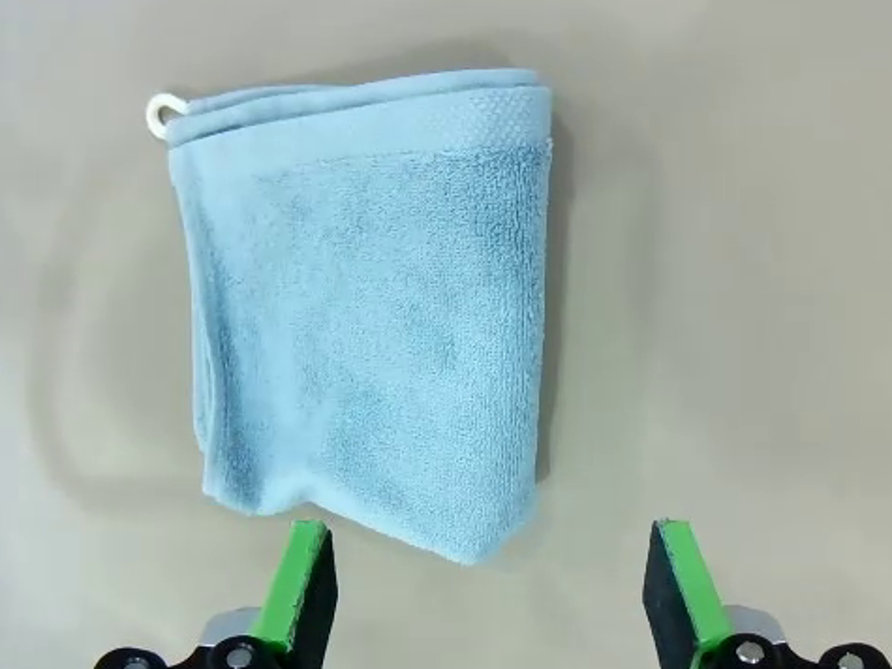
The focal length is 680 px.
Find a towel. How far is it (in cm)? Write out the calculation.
Position in the image: (369, 363)
Edges: (347, 85), (383, 533)
Apparent span = sqrt((383 - 347)**2 + (533 - 85)**2) = 449 px
True span ~ 17.6 cm
Depth = focal length * true span / apparent span = 680 * 17.6 / 449 = 26.7 cm
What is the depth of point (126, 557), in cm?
38.5
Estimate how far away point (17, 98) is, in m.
0.30
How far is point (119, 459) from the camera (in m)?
0.36
